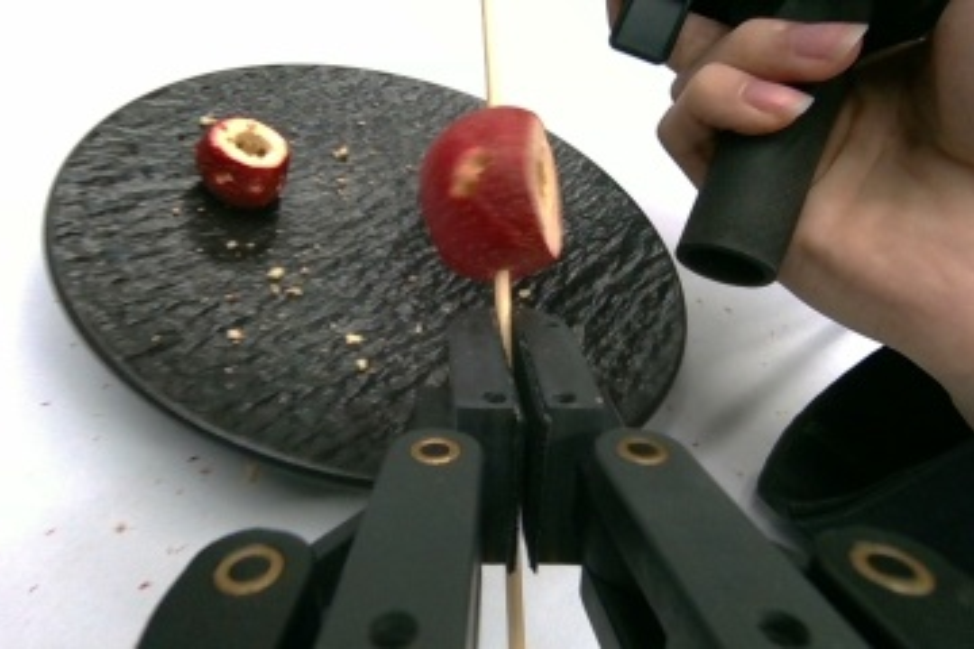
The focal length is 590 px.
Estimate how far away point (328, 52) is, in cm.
32.2
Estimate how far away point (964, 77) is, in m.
0.123
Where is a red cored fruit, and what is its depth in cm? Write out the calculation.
Location: (242, 150)
Endpoints: (198, 162), (288, 162)
Apparent size = 288 - 198 = 90 px
Actual size: about 2.8 cm
Depth = focal length * actual size / apparent size = 590 * 2.8 / 90 = 18.4 cm
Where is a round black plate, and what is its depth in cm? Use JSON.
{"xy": [231, 347], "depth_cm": 15.6}
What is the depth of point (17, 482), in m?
0.134
